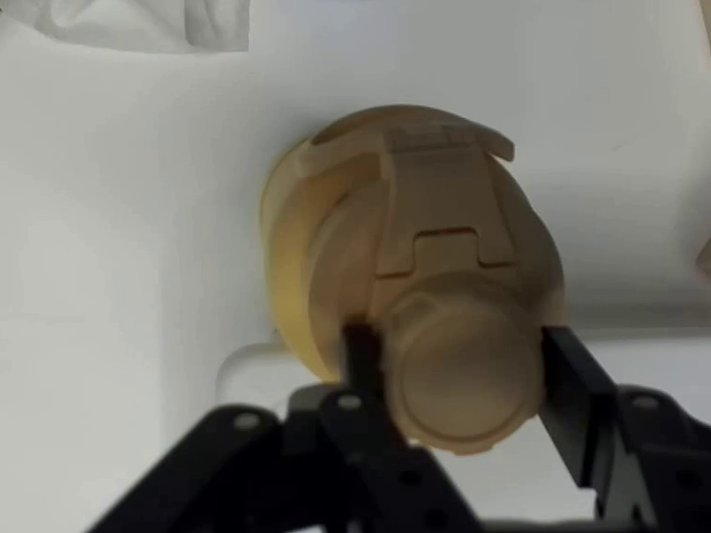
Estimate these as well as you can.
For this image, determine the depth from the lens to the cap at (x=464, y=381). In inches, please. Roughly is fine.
About 6 in.
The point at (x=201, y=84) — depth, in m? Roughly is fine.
About 0.38 m.
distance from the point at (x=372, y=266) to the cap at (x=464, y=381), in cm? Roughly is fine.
About 4 cm.
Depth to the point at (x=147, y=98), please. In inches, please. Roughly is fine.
About 15 in.
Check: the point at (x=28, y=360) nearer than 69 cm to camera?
Yes.
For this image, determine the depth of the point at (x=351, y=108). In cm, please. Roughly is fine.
About 40 cm.
